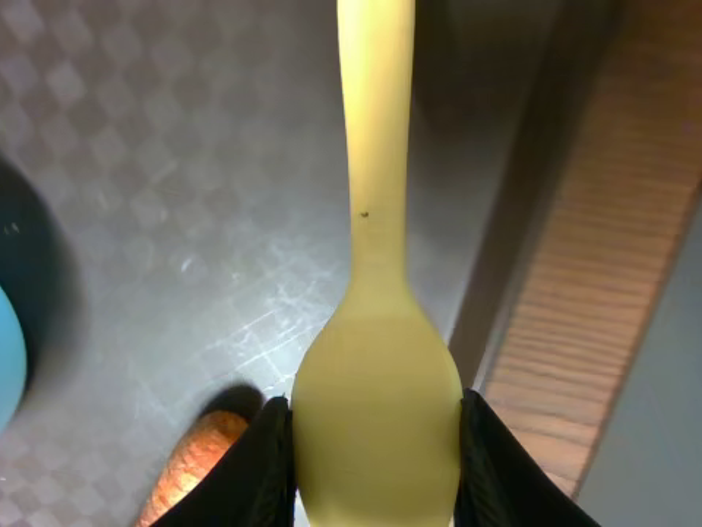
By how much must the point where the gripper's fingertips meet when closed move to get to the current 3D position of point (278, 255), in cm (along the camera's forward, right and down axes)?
(7.8, -2.9, -3.7)

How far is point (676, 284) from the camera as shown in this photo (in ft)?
0.53

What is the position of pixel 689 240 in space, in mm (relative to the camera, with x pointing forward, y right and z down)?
(158, 116, -8)

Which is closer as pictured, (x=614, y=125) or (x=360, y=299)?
(x=360, y=299)

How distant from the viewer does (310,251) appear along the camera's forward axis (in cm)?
17.2

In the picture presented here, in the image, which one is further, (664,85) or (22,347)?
(22,347)

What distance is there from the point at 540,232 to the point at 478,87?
5.3cm

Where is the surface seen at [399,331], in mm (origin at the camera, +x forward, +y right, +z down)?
(86, 9, 12)

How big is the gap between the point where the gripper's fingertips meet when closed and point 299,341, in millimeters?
88

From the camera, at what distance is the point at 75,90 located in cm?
16.6

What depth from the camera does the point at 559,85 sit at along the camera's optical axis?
0.498 feet

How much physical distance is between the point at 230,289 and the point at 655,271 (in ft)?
0.50

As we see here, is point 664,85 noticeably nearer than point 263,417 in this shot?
No

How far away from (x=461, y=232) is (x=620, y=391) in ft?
0.28

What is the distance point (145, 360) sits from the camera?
188mm

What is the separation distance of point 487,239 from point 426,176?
0.101 feet

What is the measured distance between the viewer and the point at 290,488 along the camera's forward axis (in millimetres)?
90

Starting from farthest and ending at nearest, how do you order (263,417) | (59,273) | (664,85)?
(59,273) > (664,85) > (263,417)

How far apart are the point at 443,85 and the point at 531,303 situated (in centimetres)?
8.2

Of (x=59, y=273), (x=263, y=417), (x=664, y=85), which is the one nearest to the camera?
(x=263, y=417)

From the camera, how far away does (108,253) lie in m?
0.18

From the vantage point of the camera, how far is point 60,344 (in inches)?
7.47

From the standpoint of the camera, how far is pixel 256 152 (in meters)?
0.17

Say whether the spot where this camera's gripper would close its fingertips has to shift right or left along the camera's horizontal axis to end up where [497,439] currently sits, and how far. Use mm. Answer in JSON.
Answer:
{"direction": "right", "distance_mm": 21}

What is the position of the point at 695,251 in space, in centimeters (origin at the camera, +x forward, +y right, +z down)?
(15.6, 11.6, -0.4)

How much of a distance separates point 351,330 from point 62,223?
0.14 metres

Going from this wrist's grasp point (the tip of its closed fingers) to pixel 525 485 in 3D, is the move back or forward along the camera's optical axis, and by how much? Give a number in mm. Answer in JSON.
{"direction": "back", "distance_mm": 34}
